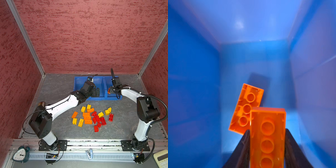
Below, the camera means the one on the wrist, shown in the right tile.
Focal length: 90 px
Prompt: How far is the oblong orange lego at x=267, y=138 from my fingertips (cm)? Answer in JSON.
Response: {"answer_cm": 1.7}

